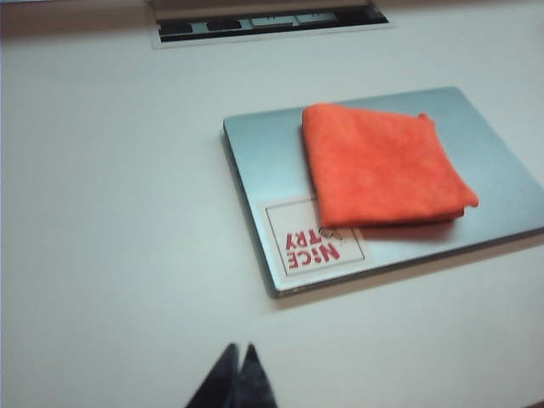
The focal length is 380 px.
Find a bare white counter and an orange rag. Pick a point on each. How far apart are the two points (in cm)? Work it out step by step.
Bare white counter: at (110, 212), depth ≈ 38.7 cm
Orange rag: at (382, 165), depth ≈ 40.7 cm
Gap in the image plane ≈ 28.1 cm
Depth gap = 40.7 - 38.7 = 2.0 cm
Total distance = √(gap in the image plane² + depth gap²) = √(28.1² + 2.0²) = 28.2 cm
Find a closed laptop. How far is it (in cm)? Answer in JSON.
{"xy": [501, 183], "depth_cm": 43.0}
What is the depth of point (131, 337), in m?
0.317
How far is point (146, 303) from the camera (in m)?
0.335
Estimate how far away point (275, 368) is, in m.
0.312
